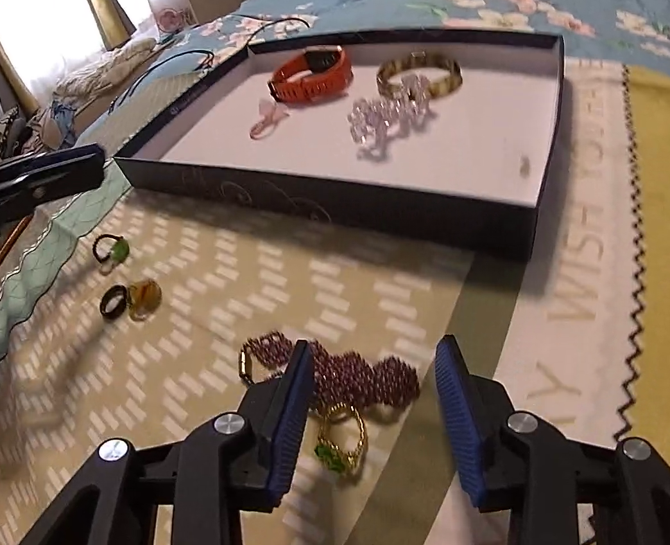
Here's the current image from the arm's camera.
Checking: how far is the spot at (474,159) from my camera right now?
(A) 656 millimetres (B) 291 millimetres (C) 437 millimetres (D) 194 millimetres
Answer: (D) 194 millimetres
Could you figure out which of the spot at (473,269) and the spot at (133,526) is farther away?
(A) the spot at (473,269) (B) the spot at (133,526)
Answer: (A) the spot at (473,269)
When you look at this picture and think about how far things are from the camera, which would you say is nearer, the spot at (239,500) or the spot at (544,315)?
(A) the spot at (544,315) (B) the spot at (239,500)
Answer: (B) the spot at (239,500)
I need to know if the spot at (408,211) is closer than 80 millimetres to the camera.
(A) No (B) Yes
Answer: (A) No
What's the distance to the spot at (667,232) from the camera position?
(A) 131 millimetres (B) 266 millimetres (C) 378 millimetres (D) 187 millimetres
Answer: (A) 131 millimetres
